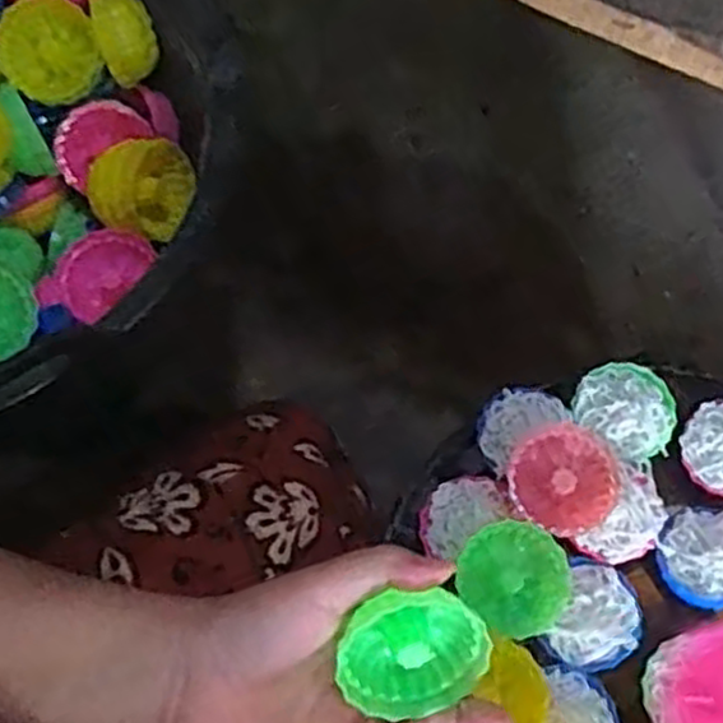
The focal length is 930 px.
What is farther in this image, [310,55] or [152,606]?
[310,55]

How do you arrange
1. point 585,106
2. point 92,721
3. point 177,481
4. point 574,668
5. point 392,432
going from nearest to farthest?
1. point 92,721
2. point 574,668
3. point 177,481
4. point 392,432
5. point 585,106

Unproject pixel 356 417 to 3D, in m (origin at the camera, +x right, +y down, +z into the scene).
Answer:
(-0.004, 0.053, 0.870)

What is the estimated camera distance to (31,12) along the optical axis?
1.927 ft

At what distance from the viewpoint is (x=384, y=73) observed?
1.03 m

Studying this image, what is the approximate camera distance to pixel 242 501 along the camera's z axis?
2.017 ft

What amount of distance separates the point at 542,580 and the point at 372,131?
0.67m

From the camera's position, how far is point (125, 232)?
0.58 m

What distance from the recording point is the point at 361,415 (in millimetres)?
871

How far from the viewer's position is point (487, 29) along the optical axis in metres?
0.98

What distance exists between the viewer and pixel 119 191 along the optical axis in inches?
22.85

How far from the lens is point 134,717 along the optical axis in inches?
13.81

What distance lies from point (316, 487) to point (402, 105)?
551 millimetres

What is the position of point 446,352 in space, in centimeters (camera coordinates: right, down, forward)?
(8.2, -0.8, 87.9)

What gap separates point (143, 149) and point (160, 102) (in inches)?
3.16

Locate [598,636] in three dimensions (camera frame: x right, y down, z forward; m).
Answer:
(0.129, 0.150, 0.489)

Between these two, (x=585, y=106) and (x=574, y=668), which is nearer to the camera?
(x=574, y=668)

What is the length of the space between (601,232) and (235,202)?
0.42m

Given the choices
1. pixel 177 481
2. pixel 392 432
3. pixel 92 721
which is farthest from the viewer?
pixel 392 432

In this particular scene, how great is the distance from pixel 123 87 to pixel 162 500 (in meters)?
0.28

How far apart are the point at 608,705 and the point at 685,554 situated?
97 mm

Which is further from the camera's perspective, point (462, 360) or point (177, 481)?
point (462, 360)

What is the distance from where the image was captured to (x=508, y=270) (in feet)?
2.87
